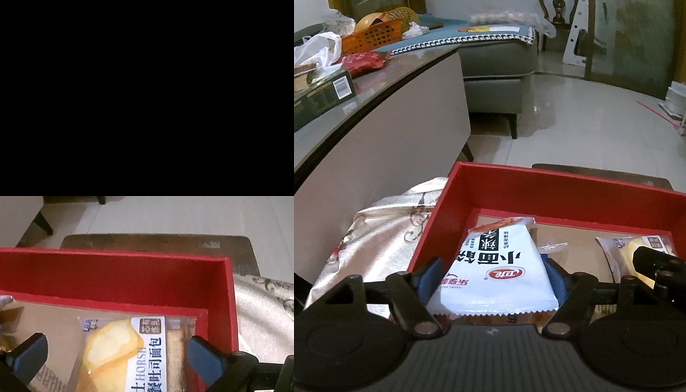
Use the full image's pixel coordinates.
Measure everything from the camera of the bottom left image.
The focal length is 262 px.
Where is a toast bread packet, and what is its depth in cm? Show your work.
Location: (137, 364)
Opposite edges: (80, 361), (184, 367)
Apparent size = √((184 − 80)² + (367 − 361)²) = 104 px
Physical size ≈ 7.5 cm
Depth = focal length × physical size / apparent size = 262 × 7.5 / 104 = 18.9 cm
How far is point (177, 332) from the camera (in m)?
0.200
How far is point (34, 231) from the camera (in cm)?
77.8
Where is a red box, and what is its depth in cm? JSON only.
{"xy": [64, 269], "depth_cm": 22.9}
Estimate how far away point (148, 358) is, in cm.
18.1
